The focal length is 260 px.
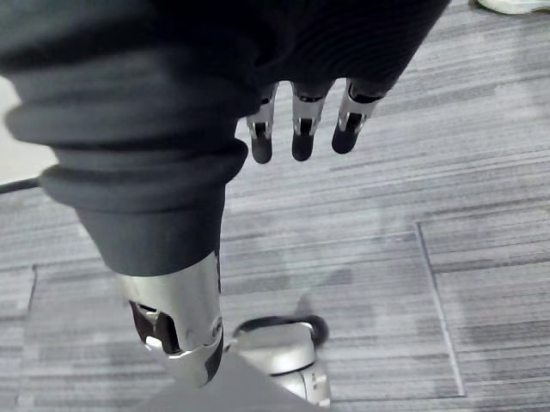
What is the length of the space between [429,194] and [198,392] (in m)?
0.54

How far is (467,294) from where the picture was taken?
472 mm

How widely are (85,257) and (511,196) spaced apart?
98.5 centimetres

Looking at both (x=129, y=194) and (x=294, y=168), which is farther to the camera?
(x=294, y=168)

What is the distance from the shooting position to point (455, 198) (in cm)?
52.3

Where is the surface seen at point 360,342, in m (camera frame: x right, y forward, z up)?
(0.172, 0.480, -0.234)

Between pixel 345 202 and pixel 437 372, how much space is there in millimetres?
345

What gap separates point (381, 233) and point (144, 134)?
1.807ft

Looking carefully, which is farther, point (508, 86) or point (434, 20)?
point (508, 86)

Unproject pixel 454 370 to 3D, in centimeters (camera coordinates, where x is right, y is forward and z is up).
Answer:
(32.0, 44.1, -26.5)

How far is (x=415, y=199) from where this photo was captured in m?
0.54

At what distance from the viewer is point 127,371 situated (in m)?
0.59

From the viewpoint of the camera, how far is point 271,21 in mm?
49

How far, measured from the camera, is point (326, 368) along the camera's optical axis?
1.562 ft

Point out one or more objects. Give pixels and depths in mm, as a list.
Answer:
- grey carpet (430,196): 533 mm

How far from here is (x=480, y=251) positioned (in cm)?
48.8

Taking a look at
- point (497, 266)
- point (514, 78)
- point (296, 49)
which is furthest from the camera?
point (514, 78)

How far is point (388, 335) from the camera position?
1.560 ft
